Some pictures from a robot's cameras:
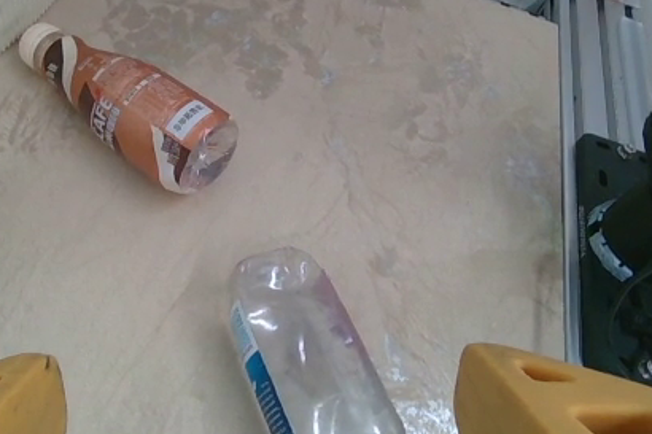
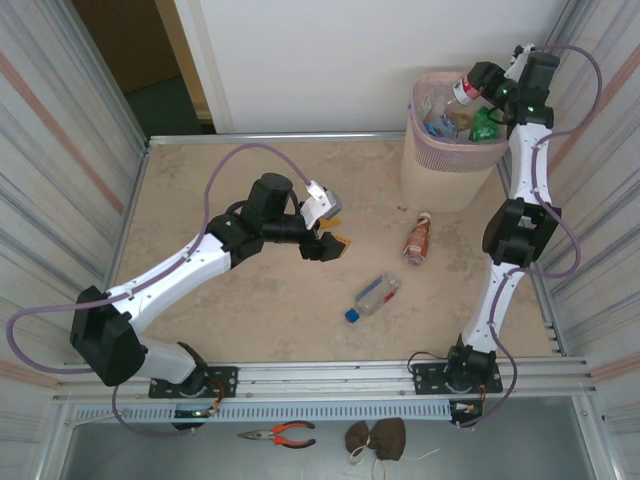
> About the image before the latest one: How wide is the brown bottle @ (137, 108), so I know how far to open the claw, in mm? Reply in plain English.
The brown bottle @ (137, 108) measures 55 mm across.
